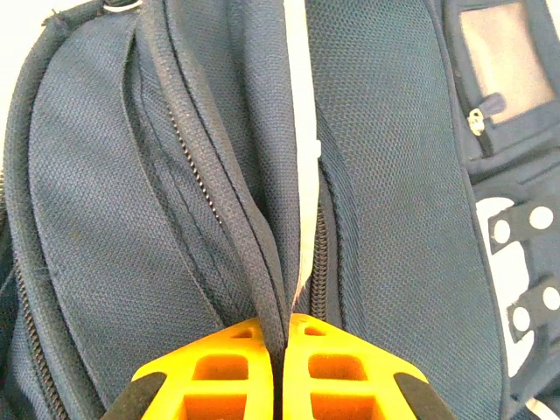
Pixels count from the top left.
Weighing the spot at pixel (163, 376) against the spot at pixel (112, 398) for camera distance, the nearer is the spot at pixel (163, 376).
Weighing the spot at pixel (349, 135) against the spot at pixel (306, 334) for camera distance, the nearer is the spot at pixel (306, 334).
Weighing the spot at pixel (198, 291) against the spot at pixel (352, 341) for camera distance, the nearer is the spot at pixel (352, 341).
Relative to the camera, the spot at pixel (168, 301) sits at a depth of 9.8 centimeters.
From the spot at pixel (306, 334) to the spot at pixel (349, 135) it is 6.1 centimeters.
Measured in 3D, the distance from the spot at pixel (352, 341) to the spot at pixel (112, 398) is 6.7 centimeters.
